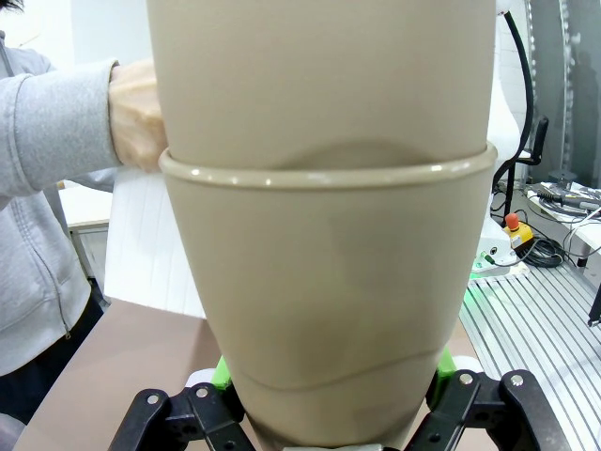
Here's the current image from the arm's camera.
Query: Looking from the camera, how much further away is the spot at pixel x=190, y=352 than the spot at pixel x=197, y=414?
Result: Subtracting the depth of the spot at pixel x=197, y=414 from that of the spot at pixel x=190, y=352 gives 0.365m.
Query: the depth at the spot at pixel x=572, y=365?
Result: The photo places the spot at pixel x=572, y=365 at a depth of 0.469m.
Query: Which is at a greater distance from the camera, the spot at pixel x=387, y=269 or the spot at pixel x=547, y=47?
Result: Of the two, the spot at pixel x=387, y=269 and the spot at pixel x=547, y=47, the farther is the spot at pixel x=547, y=47.
